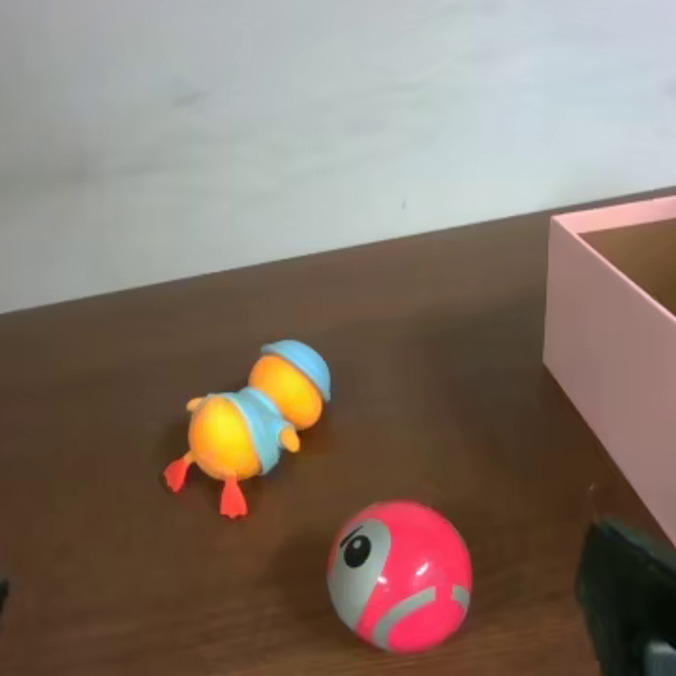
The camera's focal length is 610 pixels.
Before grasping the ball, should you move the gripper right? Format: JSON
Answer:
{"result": true}
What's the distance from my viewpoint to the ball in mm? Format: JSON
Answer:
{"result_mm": 224}
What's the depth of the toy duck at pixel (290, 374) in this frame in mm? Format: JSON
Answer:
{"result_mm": 373}
